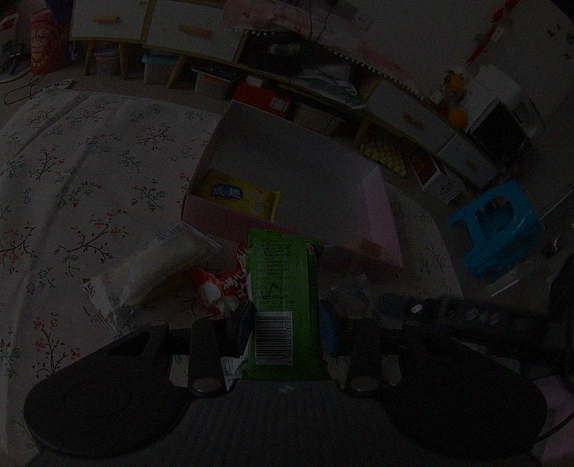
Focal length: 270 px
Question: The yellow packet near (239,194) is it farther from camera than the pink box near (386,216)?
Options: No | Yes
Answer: No

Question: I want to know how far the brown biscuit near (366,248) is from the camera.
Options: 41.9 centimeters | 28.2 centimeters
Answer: 28.2 centimeters

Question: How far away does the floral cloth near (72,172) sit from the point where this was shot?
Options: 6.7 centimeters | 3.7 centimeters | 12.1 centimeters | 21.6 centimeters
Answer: 21.6 centimeters

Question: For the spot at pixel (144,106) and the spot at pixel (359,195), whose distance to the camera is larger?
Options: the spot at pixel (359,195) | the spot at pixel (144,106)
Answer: the spot at pixel (359,195)

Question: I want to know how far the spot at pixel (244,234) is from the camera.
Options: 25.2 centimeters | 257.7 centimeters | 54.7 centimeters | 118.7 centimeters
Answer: 25.2 centimeters

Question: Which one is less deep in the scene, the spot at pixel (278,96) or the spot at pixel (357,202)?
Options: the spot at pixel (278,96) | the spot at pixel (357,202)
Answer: the spot at pixel (357,202)

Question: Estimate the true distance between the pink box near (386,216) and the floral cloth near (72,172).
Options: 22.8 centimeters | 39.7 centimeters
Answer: 39.7 centimeters

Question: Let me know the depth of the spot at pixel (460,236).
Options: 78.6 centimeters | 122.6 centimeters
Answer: 122.6 centimeters

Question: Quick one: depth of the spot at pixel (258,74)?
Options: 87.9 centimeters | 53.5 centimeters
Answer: 87.9 centimeters

